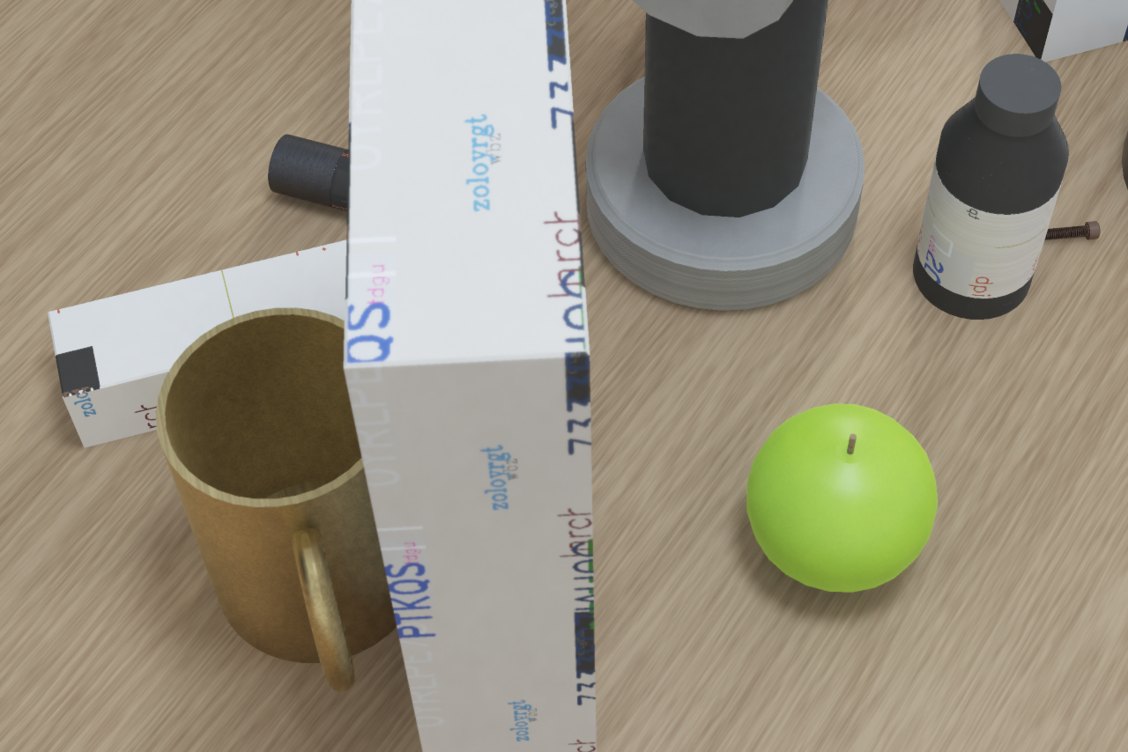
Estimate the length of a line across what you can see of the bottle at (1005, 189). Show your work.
Real size: about 4.9 cm
Edges: (933, 169), (1055, 203)
Size in the image = sqrt((1055 - 933)^2 + (203 - 169)^2) = 127 px
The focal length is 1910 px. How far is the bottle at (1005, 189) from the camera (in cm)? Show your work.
Depth = focal length * real size / size in the image = 1910 * 4.9 / 127 = 73.7 cm
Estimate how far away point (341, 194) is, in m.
0.812
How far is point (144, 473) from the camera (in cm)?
75.7
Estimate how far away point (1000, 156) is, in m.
0.717
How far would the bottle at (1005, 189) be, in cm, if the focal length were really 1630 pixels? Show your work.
Depth = focal length * real size / size in the image = 1630 * 4.9 / 127 = 62.9 cm
